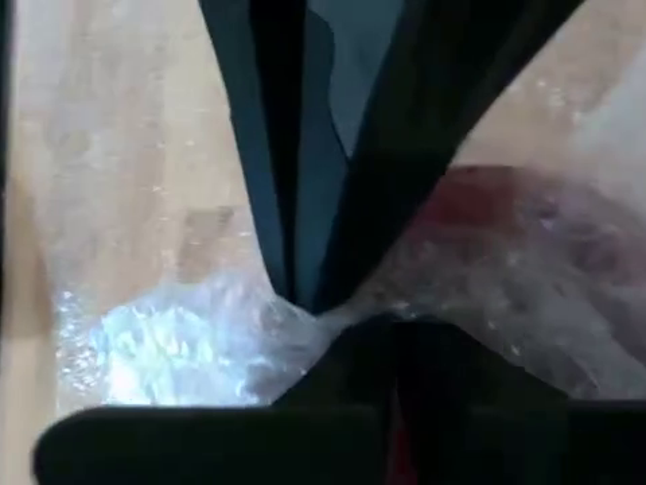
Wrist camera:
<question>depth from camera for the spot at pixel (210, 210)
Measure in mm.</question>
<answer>207 mm</answer>
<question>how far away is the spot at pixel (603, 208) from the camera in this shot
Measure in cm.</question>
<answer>16.0 cm</answer>
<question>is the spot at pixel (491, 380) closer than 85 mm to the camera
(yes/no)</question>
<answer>yes</answer>
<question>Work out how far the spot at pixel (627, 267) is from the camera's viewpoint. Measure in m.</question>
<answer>0.156 m</answer>
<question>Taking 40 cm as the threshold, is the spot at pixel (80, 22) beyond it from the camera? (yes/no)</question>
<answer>no</answer>
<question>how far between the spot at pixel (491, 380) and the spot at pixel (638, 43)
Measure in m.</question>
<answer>0.174 m</answer>
